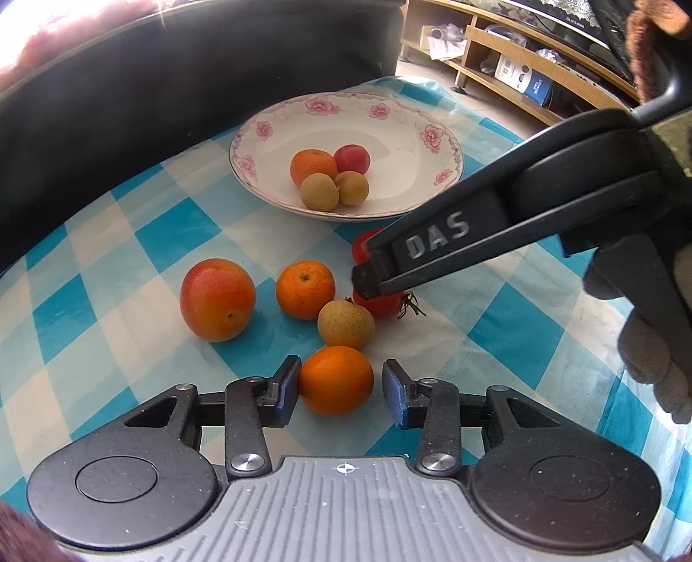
the small tan fruit seen at 354,188 width (real) (cm): 2.2
depth of the flowered bowl seen at 416,161 (cm): 25.9
